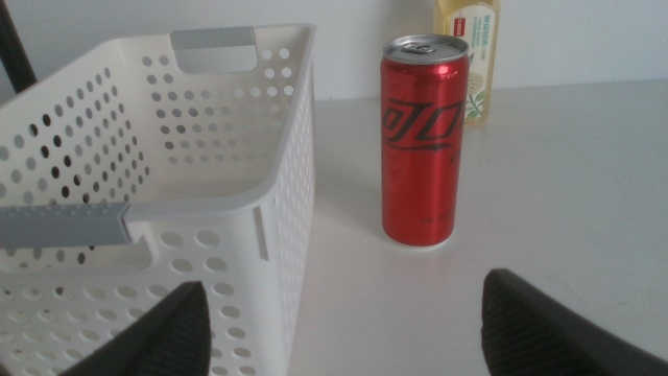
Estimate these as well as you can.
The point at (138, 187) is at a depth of 44 cm.
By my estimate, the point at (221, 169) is 47 cm from the camera.
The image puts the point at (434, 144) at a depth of 31 cm.
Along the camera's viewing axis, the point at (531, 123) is 53 cm out.
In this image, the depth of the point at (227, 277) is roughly 20 cm.
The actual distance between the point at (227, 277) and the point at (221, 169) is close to 28 cm.
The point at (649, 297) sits 31 cm from the camera.
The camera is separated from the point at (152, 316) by 10 cm.
